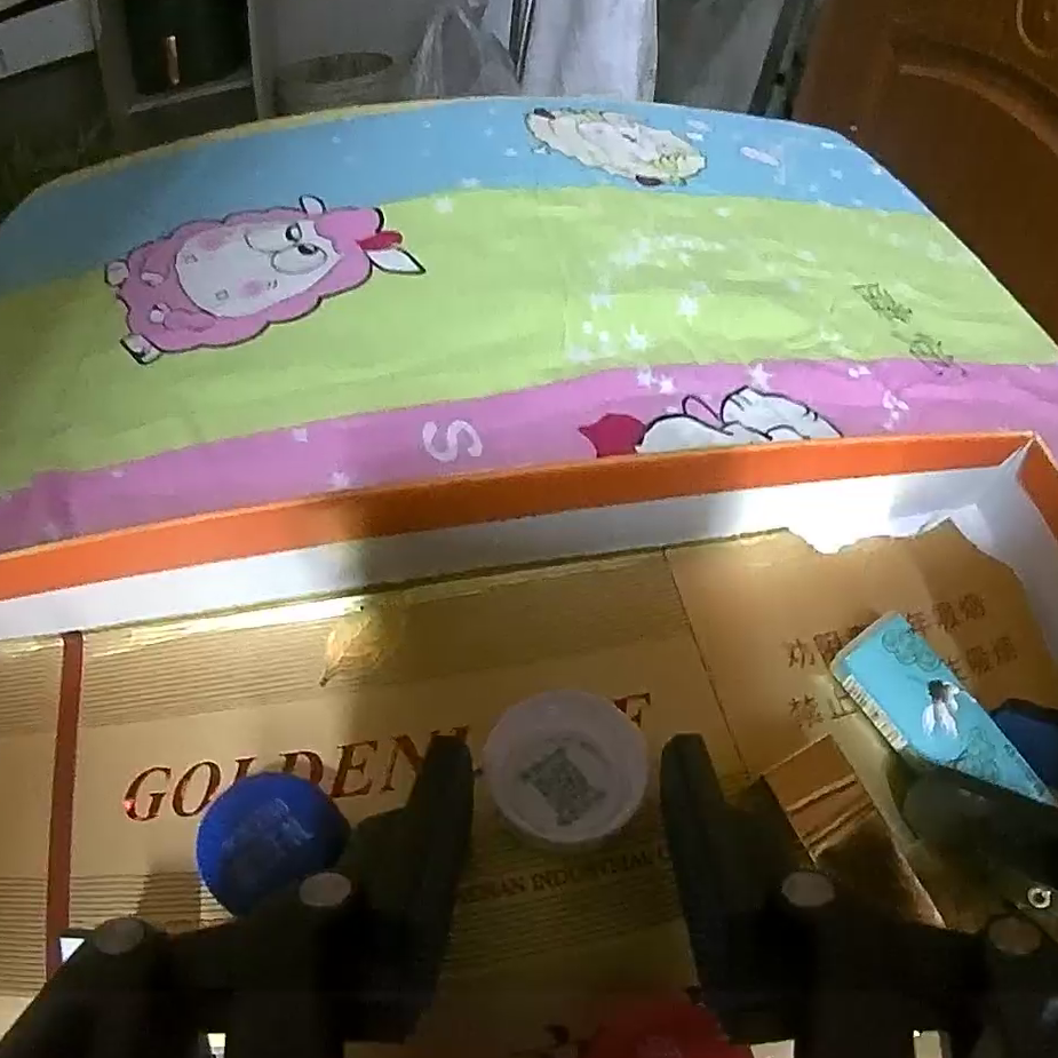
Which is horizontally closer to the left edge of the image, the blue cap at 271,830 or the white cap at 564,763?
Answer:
The blue cap
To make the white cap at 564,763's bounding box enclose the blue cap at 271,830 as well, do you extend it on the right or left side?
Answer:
Left
